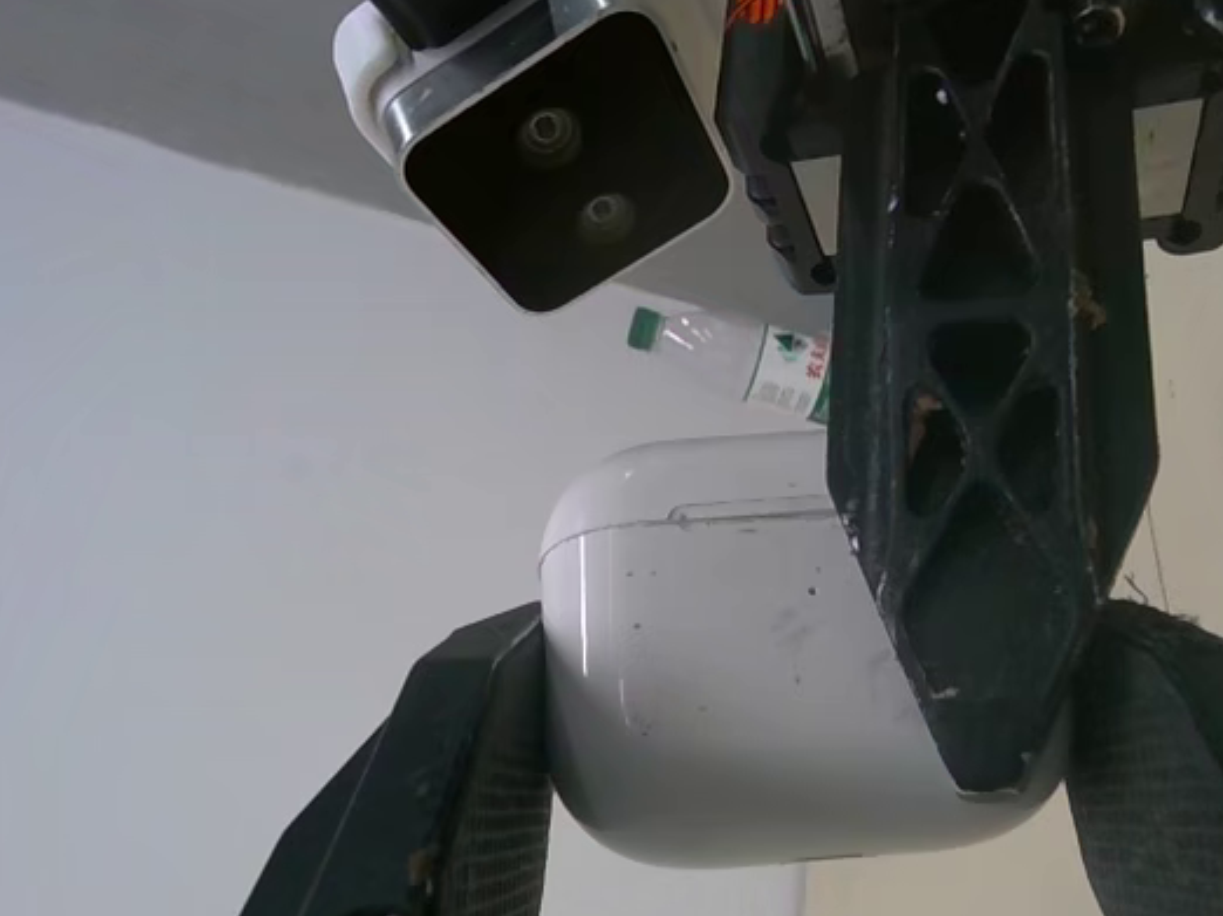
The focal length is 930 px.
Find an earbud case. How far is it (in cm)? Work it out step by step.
Pixel: (685, 664)
Edges: (783, 434), (817, 859)
Size in pixels = sqrt((817 - 783)**2 + (859 - 434)**2) = 426 px
Actual size ~ 4.2 cm
Distance = focal length * actual size / size in pixels = 930 * 4.2 / 426 = 9.2 cm
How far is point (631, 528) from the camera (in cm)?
8.8
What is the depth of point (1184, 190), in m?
0.12
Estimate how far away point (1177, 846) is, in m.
0.07
